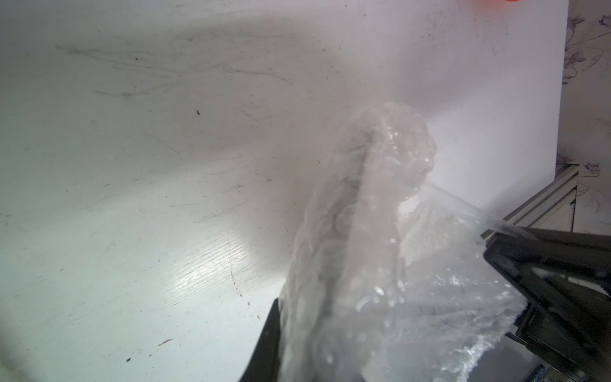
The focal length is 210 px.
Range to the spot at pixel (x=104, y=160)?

136mm

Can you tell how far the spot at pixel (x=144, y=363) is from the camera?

173mm

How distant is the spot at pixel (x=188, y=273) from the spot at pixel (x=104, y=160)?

94mm

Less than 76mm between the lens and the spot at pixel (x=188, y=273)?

no

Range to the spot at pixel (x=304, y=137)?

184mm

